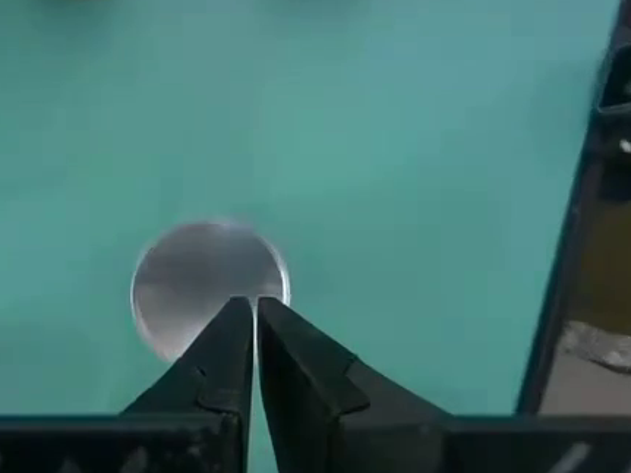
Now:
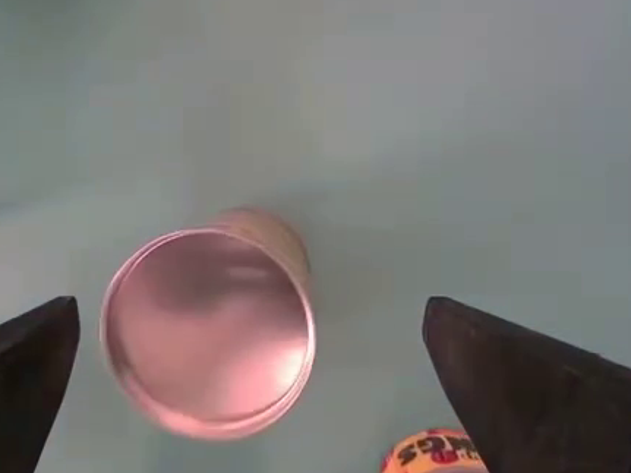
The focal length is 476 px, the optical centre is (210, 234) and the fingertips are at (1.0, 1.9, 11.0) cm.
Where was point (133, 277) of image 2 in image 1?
[152, 261]
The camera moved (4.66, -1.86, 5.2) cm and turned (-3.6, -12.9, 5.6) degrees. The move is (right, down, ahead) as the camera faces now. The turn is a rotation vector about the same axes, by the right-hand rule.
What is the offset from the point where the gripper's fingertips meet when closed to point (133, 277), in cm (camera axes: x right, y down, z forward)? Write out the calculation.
Match in image 1: (152, 261)
Lens distortion: small
Corrected for the turn = (152, 261) rotated by (3.6, 12.9, -5.6) degrees = (261, 231)
Parallax in x = 261 − 133 = 128 px
Pixels from centre = 261 − 210 = 51 px
Depth = (focal length × move right − pixels from centre × move ahead) ÷ parallax = (476 × 4.66 − 51 × 5.2) ÷ 128 = (2218.16 − 265.2) ÷ 128 = 1952.96 ÷ 128 = 15.3 cm
Right of the camera = (x − centre x) × depth ÷ focal length = (133 − 210) × 15.3 ÷ 476 = -2.5 cm
Down from the camera = (y − centre y) × depth ÷ focal length = (277 − 234) × 15.3 ÷ 476 = 1.4 cm
From the fingertips = (right, down, depth) − fingertips = (-2.5, 1.4, 15.3) − (1.0, 1.9, 11.0) = (-3.5, -0.5, 4.3) cm
Is that point where the fingertips would close? no
